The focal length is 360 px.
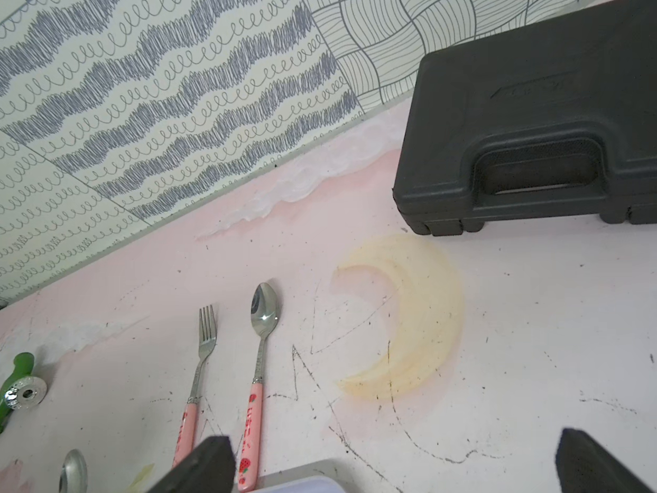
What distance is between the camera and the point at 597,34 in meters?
0.27

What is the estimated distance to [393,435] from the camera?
10.48 inches

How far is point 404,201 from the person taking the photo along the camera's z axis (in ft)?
0.99

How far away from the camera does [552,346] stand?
0.23 meters

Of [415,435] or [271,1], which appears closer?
[415,435]

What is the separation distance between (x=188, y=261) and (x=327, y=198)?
22.0 cm

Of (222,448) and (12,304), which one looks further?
(12,304)

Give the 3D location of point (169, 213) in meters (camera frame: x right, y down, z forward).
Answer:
(-0.258, -0.051, 0.653)

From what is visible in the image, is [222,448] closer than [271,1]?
Yes

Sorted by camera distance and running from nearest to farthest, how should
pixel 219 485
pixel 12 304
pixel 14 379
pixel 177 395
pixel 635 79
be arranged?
pixel 219 485
pixel 635 79
pixel 177 395
pixel 14 379
pixel 12 304

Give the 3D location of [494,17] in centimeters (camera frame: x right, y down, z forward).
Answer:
(21.4, -27.4, 42.8)

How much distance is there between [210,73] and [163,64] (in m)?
0.05

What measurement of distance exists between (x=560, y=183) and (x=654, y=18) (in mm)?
141

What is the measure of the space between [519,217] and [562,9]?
0.34 meters

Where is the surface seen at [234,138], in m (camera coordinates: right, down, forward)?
(-0.131, -0.146, 0.552)

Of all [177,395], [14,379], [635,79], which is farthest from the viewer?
[14,379]

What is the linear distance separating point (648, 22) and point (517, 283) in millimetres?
222

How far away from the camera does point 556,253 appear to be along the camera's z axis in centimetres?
26.1

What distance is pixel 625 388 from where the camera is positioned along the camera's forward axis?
0.648 feet

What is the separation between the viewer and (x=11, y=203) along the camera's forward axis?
2.092 feet

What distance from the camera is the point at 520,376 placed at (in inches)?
9.25

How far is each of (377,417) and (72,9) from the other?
0.51 metres

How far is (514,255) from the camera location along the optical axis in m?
0.28
